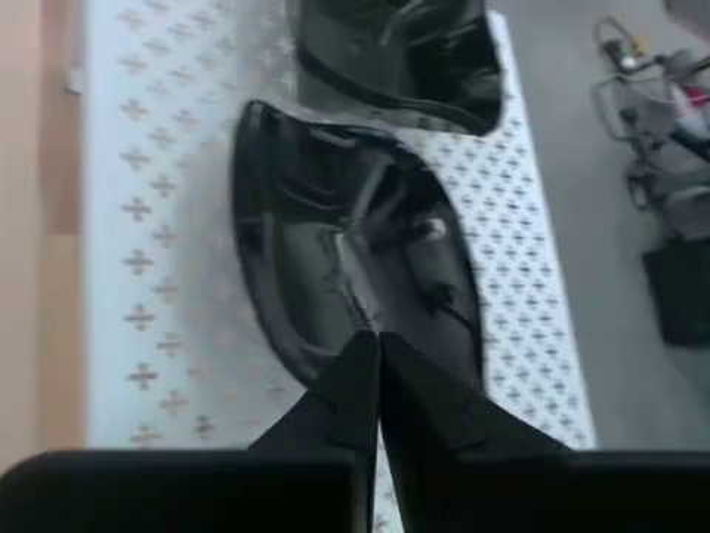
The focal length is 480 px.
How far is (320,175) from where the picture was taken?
15.3 cm

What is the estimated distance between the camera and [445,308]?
0.16 metres

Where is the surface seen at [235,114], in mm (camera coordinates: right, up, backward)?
(-41, 53, -166)

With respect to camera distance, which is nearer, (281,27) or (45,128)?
(281,27)

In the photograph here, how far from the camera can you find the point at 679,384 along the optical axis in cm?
224.8

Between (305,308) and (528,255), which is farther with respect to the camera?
(528,255)

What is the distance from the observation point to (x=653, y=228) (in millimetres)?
2520

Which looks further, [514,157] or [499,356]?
[514,157]

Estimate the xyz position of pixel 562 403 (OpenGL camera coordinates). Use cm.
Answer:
(9.7, -6.4, -22.9)

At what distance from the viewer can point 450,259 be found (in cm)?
16.6

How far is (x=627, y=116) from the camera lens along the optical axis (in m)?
2.70

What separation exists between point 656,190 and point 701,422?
1165 millimetres

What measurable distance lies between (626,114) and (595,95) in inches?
11.25

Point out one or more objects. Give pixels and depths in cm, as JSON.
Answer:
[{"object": "rack", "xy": [156, 222], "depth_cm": 14.1}, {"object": "leaf-shaped glossy black plate", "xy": [354, 222], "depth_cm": 15.6}]

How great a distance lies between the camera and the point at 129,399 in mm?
126

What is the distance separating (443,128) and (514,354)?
0.344ft

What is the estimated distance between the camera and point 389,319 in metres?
0.15

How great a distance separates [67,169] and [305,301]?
0.638 feet
